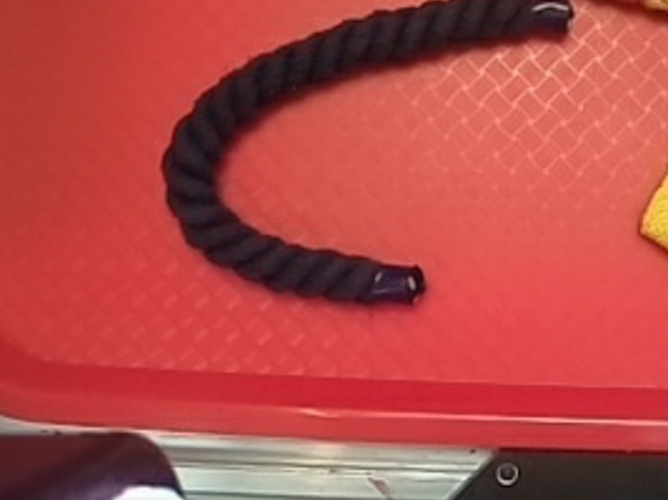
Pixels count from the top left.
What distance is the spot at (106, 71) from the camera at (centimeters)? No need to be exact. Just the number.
32
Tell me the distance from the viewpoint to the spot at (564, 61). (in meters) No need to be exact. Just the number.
0.29
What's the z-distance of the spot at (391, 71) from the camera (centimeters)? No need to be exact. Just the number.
30
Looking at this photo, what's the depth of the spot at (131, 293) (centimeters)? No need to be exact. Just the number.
32
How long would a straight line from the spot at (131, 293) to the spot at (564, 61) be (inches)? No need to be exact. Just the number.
7
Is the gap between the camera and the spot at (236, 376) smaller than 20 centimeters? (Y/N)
N.
